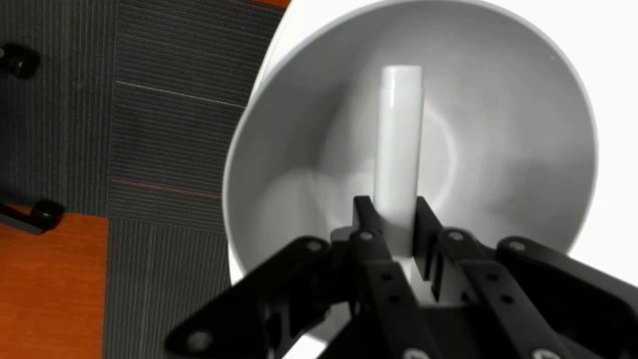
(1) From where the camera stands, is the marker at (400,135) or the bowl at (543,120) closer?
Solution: the marker
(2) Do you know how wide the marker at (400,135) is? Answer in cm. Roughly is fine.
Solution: 2 cm
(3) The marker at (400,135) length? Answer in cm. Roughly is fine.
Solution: 7 cm
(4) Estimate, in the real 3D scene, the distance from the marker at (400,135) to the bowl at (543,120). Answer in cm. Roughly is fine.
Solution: 9 cm
